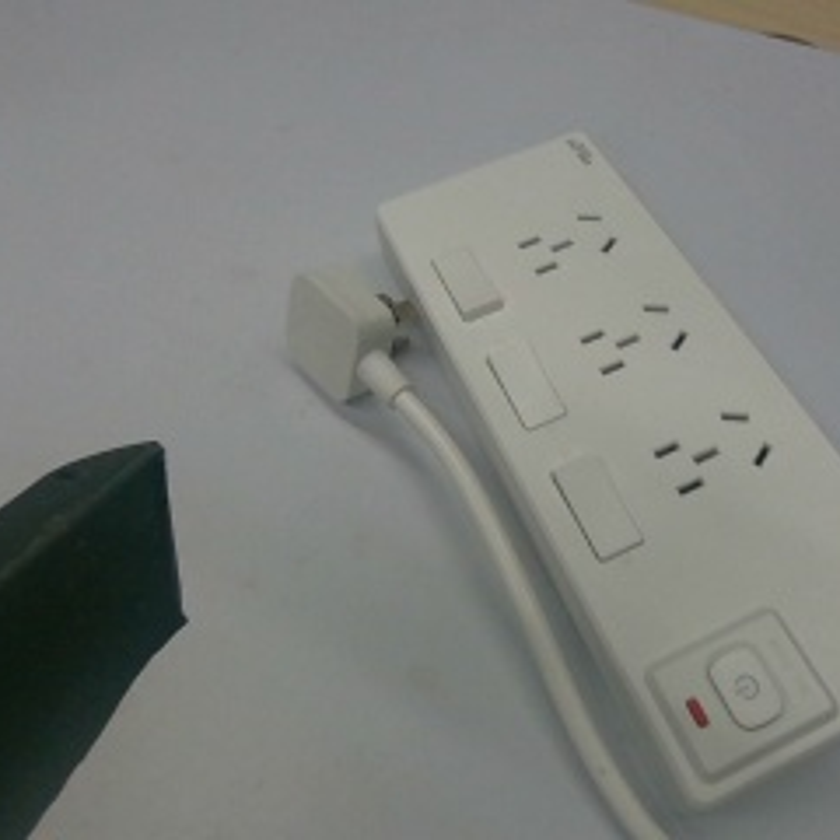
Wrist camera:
If I drew a straight line from the plug at pixel column 344, row 320 to the power strip at pixel column 726, row 554, how long would it be, in cm?
13.0 cm
How wide should I open the fingers to get around the power strip, in cm?
8.6 cm
Before I go further, how long is the power strip, in cm?
21.0 cm
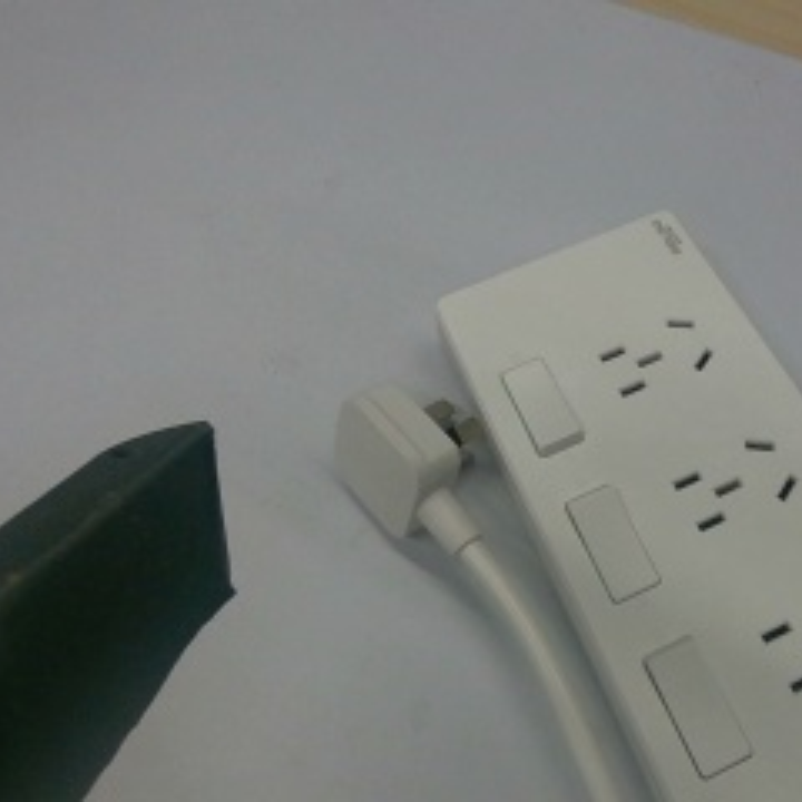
If I drew a straight line from the plug at pixel column 402, row 456 to the power strip at pixel column 800, row 680, how long would it be, in cm?
11.3 cm
How wide should I open the fingers to get around the plug at pixel column 402, row 456, in cm?
3.8 cm
